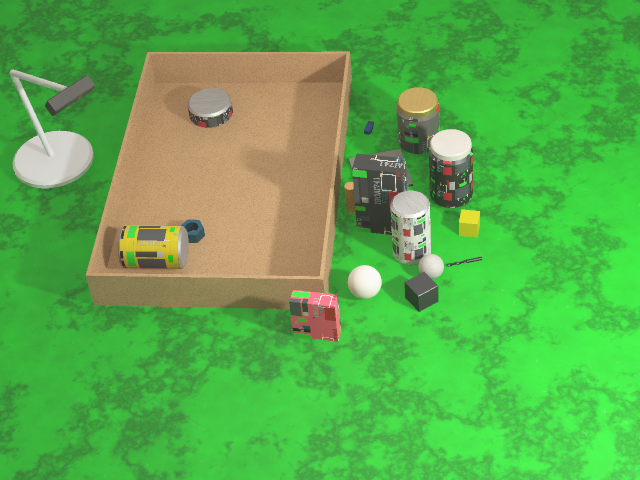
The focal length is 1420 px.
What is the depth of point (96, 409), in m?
2.273
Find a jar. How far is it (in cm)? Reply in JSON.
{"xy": [451, 168], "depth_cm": 245.9}
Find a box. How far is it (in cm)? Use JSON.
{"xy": [315, 315], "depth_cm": 229.9}
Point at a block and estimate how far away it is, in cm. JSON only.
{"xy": [469, 223], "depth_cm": 245.9}
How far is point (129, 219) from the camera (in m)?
2.571
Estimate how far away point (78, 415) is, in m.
2.267
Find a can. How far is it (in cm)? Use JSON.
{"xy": [210, 108], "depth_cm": 271.8}
